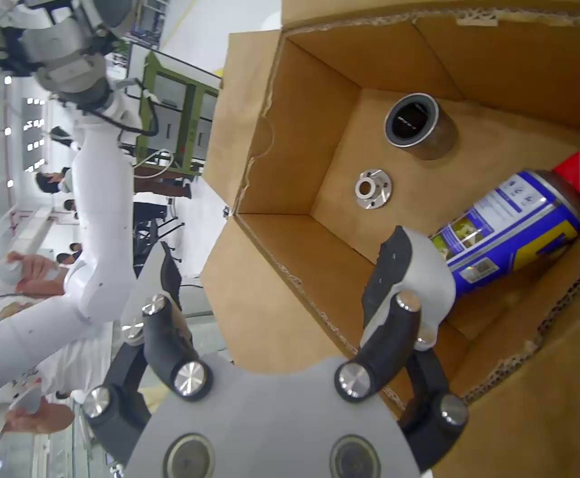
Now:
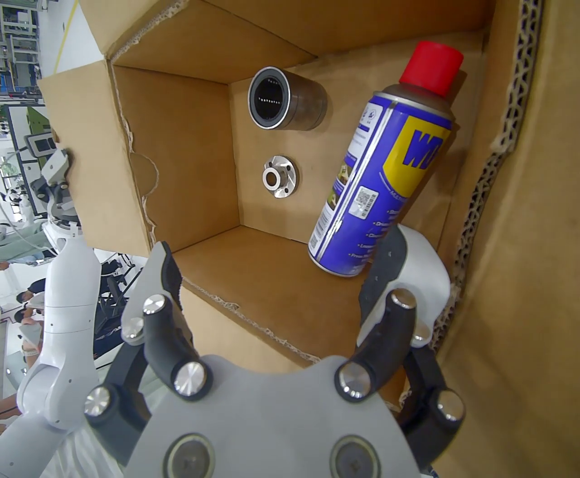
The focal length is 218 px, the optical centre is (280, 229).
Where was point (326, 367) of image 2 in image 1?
on the gripper
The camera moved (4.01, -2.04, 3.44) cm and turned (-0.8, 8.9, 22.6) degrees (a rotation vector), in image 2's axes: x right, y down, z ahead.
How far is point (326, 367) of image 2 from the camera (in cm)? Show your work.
In image 1: it moves with the camera, so can't triangulate
Estimated depth ≈ 6.1 cm
